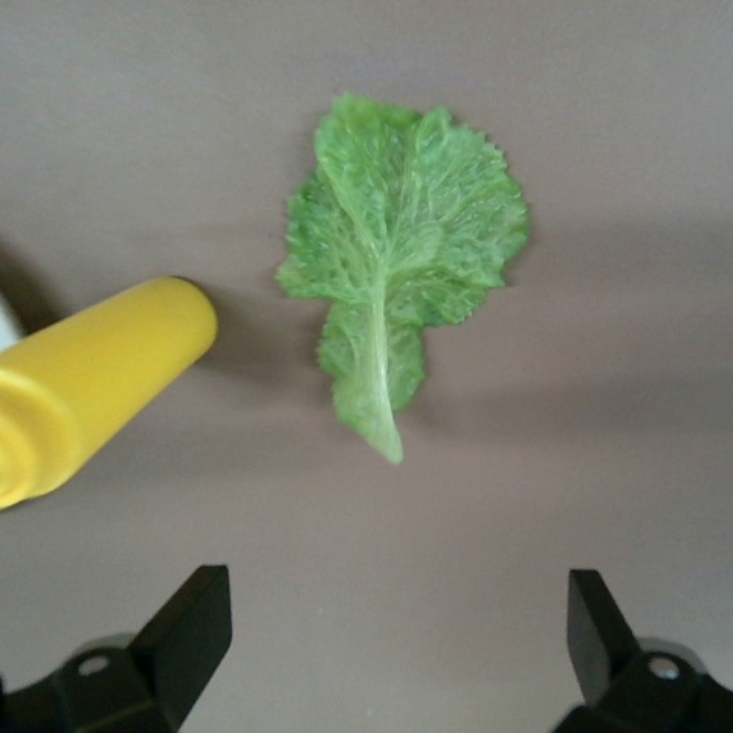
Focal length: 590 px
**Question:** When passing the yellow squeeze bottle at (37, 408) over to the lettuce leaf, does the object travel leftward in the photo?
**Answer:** no

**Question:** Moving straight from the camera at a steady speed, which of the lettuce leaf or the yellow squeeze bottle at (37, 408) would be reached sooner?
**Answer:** the yellow squeeze bottle

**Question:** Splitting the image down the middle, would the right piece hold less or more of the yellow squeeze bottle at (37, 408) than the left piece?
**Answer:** less

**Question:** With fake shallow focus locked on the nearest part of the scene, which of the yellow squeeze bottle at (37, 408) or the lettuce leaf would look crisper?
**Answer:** the yellow squeeze bottle

